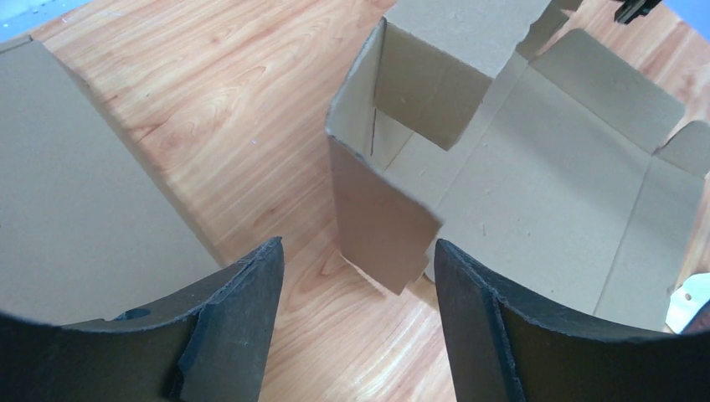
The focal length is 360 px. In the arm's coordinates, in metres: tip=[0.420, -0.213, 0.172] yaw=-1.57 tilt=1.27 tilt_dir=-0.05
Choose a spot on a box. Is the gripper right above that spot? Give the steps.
Box: pixel (496, 157)
Where the gripper would land: (325, 295)
Offset right in the image ≈ 0.171 m
Offset up in the image ≈ 0.146 m
Image right, in the arm's axes = (cos(yaw), sin(yaw)) = (cos(-1.57), sin(-1.57)) = (0.001, -1.000)
Image up, in the arm's axes = (-sin(yaw), cos(yaw)) = (1.000, 0.001)
Move = offset right × image right + offset up × image up = 0.171 × (0.001, -1.000) + 0.146 × (1.000, 0.001) = (0.146, -0.171) m
Goal = tip + move = (0.420, -0.213) + (0.146, -0.171) = (0.566, -0.384) m
Length of the move = √(0.146² + (-0.171)²) = 0.225 m
Lined up (within 0.02 m)? 0.225 ≥ 0.02, so no
